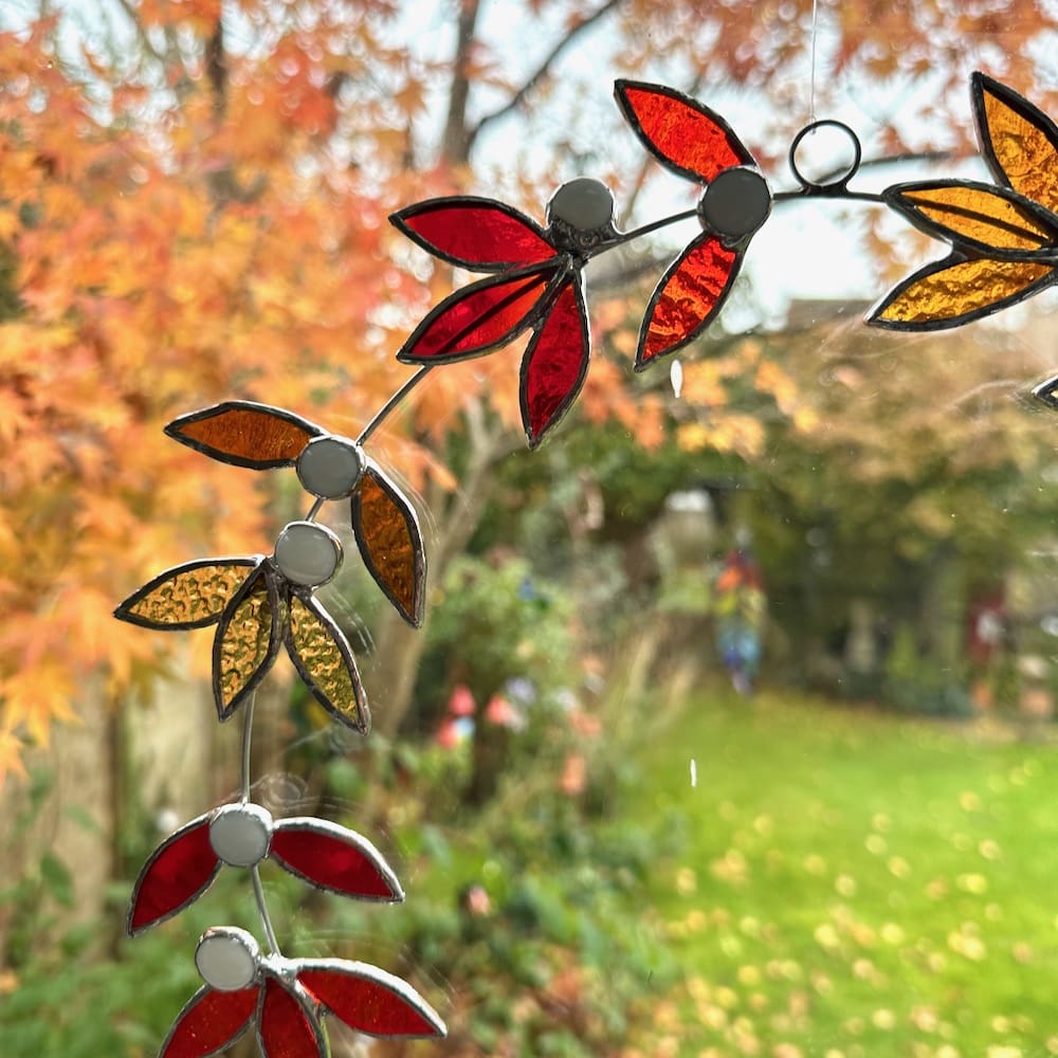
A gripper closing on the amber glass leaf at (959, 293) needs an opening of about 1.6 cm.
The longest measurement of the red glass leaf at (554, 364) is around 4.5 cm.
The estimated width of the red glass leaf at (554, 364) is 1.6 cm.
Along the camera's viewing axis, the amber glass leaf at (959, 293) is 30.5 cm out.
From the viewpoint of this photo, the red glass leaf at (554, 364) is 31.7 cm away.
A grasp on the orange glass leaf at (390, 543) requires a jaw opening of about 1.6 cm.
